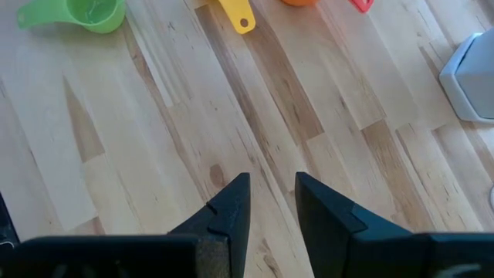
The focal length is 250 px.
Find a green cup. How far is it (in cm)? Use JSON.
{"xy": [98, 15], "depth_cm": 32.8}
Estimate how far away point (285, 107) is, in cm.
33.7
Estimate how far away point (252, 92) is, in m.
0.337
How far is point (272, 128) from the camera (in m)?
0.333
